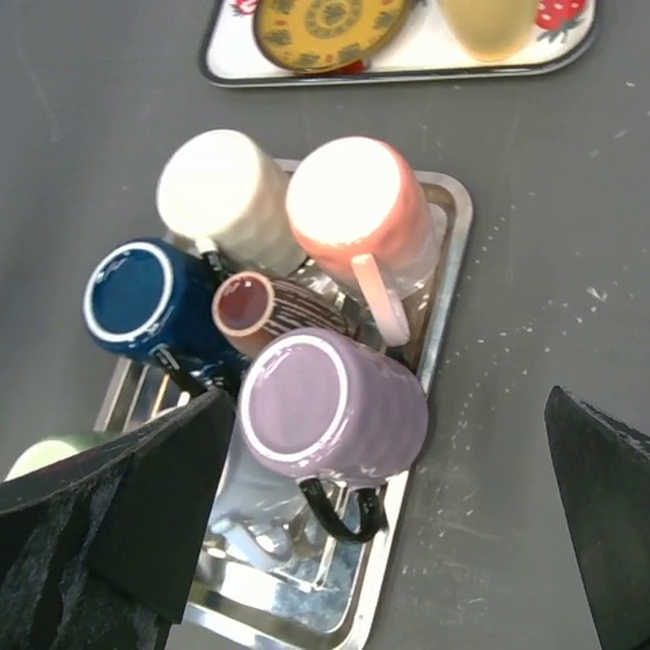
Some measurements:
Is 'go right' good advice for getting the gripper to the blue mug at pixel x=148, y=298, judging by the camera view?
Answer: no
If I nudge the white mug at pixel x=222, y=188 away from the purple mug at pixel x=331, y=409, which way does it travel in the photo, right or left?
Answer: left
Scanning this image left to right, as in English, would you reach the blue mug at pixel x=148, y=298 after or before the centre?
Answer: before
Reading the camera's view from left to right, is the gripper reached after the white mug at pixel x=222, y=188?
Answer: yes
